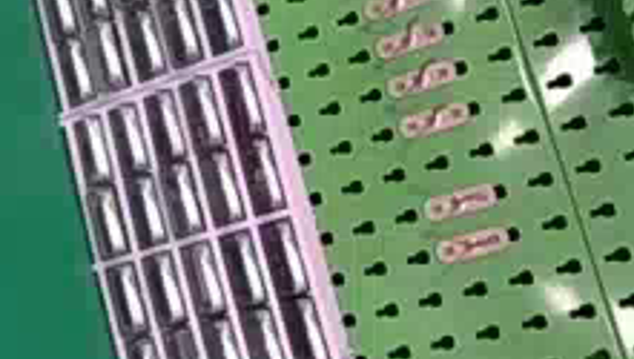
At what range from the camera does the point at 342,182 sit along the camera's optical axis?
2.479 feet

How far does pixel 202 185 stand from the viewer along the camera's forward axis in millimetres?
611

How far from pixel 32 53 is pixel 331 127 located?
1.151 ft

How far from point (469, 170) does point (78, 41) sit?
1.498 feet

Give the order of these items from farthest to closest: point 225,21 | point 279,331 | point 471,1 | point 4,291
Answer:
point 471,1
point 225,21
point 279,331
point 4,291

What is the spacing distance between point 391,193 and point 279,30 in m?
0.245

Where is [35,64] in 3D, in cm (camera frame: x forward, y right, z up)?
(62.7, -29.7, 12.3)

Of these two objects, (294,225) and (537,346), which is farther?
(537,346)

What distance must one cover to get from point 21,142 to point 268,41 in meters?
0.345

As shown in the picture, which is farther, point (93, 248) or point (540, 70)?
point (540, 70)

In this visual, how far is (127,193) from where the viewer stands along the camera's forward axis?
61.7 cm

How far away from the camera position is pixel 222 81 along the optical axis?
2.046 feet

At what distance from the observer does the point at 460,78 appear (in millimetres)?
755

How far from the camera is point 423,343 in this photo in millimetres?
723

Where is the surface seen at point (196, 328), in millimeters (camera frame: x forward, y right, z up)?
(596, -120, -148)

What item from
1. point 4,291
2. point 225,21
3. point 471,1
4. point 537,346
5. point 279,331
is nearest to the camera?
point 4,291

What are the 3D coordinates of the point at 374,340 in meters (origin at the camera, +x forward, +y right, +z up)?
(0.729, 0.064, -0.187)

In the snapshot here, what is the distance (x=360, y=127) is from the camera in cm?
76.1

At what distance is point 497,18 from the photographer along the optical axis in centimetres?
75.9

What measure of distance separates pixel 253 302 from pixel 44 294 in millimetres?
197

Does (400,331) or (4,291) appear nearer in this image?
(4,291)

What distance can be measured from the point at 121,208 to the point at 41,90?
153 millimetres

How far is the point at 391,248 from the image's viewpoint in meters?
0.740
